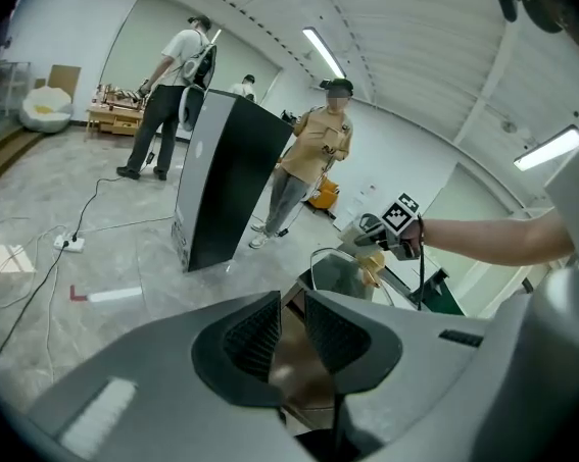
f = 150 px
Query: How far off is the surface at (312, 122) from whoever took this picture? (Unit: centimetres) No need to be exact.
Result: 105 cm
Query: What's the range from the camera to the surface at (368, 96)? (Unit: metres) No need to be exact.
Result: 2.30 m
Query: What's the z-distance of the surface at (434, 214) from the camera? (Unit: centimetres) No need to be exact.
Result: 234 cm
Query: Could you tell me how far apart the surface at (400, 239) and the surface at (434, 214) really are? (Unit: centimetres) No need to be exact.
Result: 329 cm
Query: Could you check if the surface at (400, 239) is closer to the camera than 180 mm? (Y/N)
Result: N
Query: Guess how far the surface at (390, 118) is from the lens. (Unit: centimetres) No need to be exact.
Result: 244 cm
